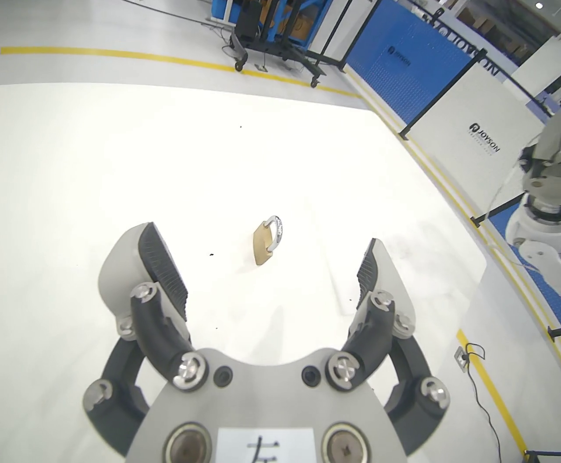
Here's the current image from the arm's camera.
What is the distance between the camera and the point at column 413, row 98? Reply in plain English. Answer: The point at column 413, row 98 appears at a camera distance of 8 ft.
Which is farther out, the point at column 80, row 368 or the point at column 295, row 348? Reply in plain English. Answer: In terms of distance to the camera, between the point at column 80, row 368 and the point at column 295, row 348 the larger belongs to the point at column 295, row 348.
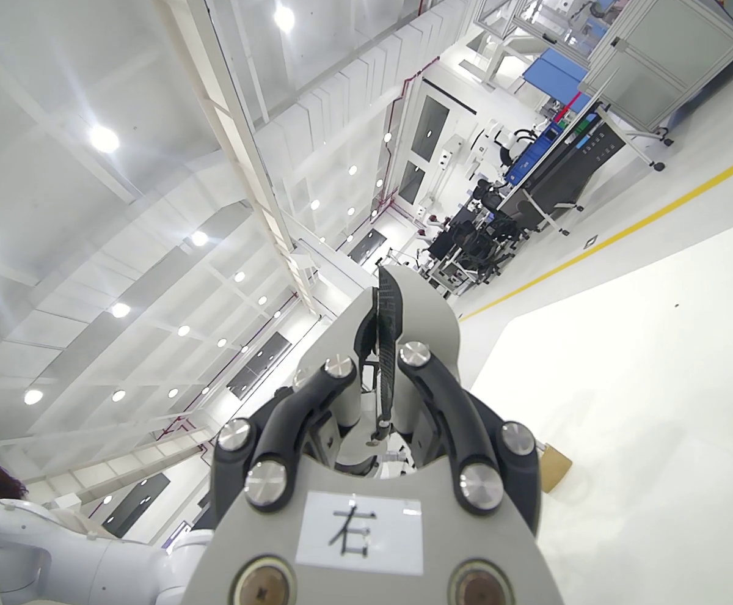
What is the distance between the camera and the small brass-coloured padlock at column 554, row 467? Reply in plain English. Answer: The small brass-coloured padlock at column 554, row 467 appears at a camera distance of 1 ft.
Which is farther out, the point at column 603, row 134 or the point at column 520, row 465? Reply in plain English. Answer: In terms of distance to the camera, between the point at column 603, row 134 and the point at column 520, row 465 the larger belongs to the point at column 603, row 134.
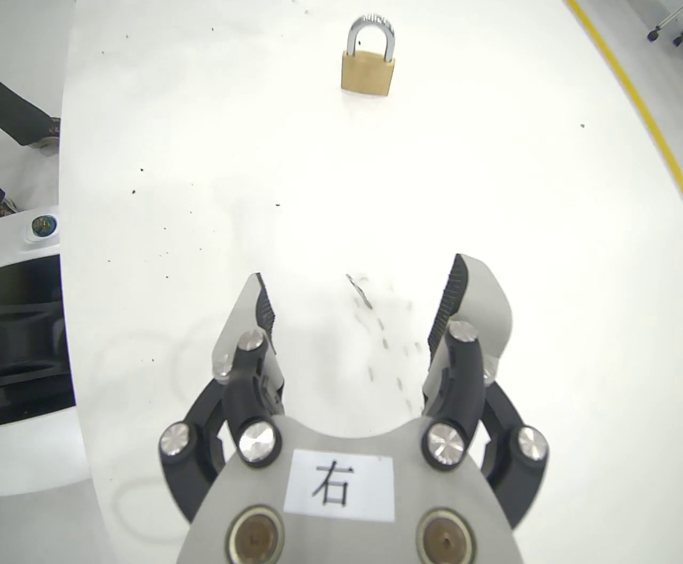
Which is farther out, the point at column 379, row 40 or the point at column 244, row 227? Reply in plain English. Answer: In terms of distance to the camera, between the point at column 379, row 40 and the point at column 244, row 227 the larger belongs to the point at column 379, row 40.
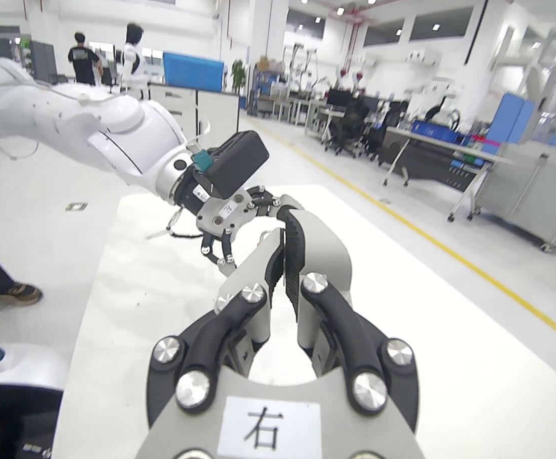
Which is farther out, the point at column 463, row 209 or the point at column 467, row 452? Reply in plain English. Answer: In terms of distance to the camera, between the point at column 463, row 209 and the point at column 467, row 452 the larger belongs to the point at column 463, row 209.
